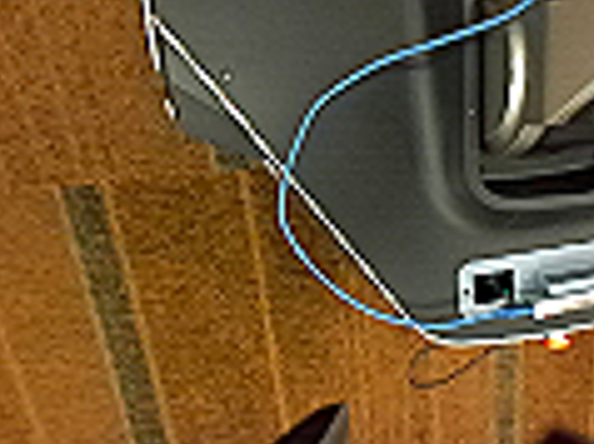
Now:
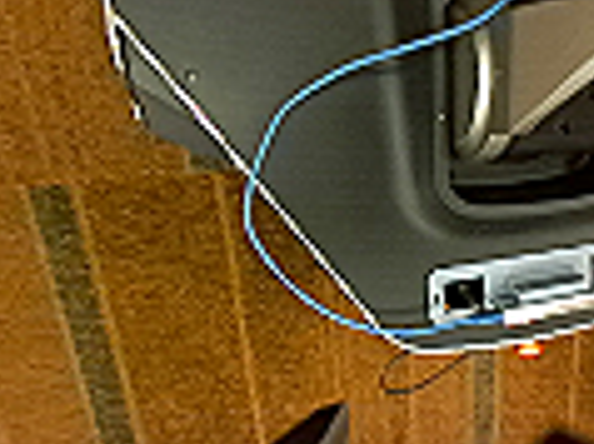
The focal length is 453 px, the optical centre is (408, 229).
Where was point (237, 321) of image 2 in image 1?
[261, 316]
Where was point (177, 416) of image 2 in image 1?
[205, 411]
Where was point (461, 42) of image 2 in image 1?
[492, 36]
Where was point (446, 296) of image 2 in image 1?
[476, 290]
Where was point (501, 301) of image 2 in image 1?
[530, 295]
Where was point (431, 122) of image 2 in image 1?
[462, 115]
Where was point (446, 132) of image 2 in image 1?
[477, 125]
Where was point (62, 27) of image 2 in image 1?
[91, 29]
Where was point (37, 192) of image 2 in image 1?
[70, 192]
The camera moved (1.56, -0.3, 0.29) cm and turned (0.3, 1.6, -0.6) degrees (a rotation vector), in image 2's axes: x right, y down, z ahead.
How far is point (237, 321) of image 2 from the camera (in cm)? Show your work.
Same point in image 1: (261, 316)
Lens distortion: small
Without the rotation = (261, 316) rotated by (-0.3, -1.6, 0.6) degrees = (246, 318)
Disparity in x = 246 - 237 = 9 px, too small to triangulate
Estimated depth ≈ 71.0 cm
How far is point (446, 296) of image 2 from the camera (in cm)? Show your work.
Same point in image 1: (476, 290)
Lens distortion: small
Without the rotation = (476, 290) rotated by (-0.3, -1.6, 0.6) degrees = (463, 293)
Disparity in x = 463 - 446 = 17 px
Pixels from centre = 463 - 408 = 55 px
Depth = (focal length * move right - pixels from centre * move ahead) / disparity = (453 * 1.56 - 55 * 0.29) / 17 = (706.68 - 15.95) / 17 = 690.73 / 17 = 40.6 cm
